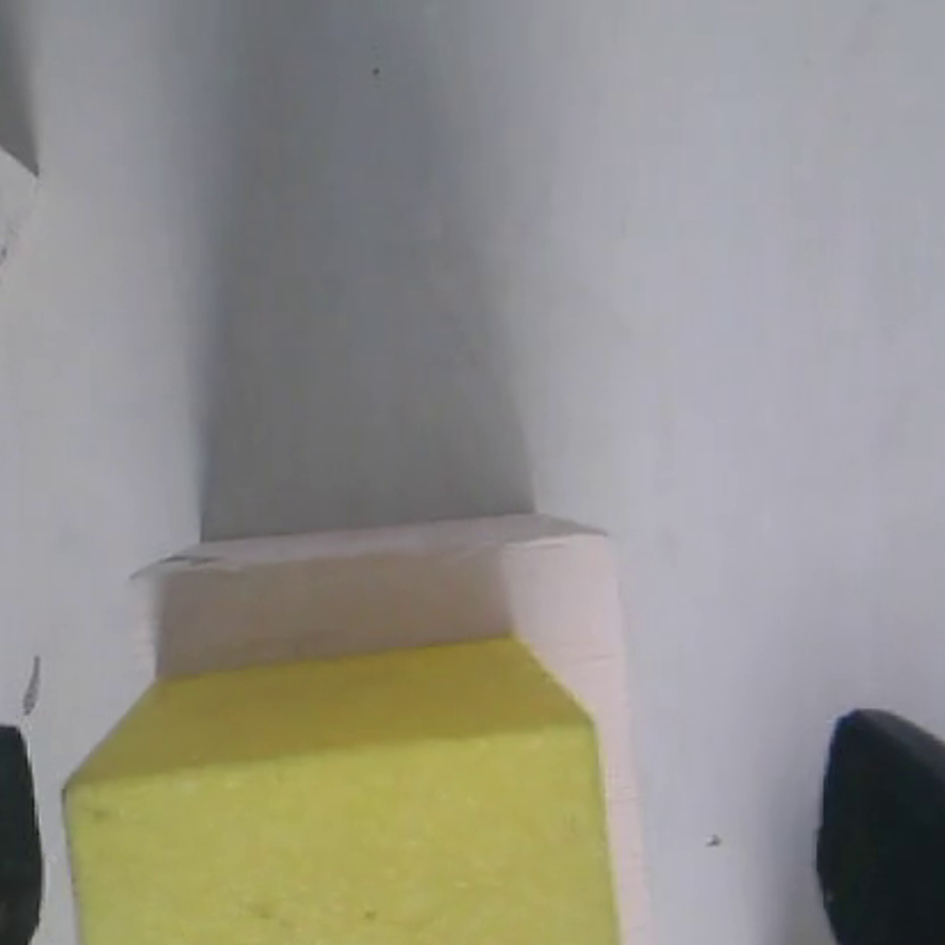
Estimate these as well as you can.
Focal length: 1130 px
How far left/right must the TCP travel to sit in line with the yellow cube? For the yellow cube: 1.0 cm to the left.
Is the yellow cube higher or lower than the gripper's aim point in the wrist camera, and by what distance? That's 1.0 cm down, gripper frame.
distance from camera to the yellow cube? Looks like 12.6 cm.
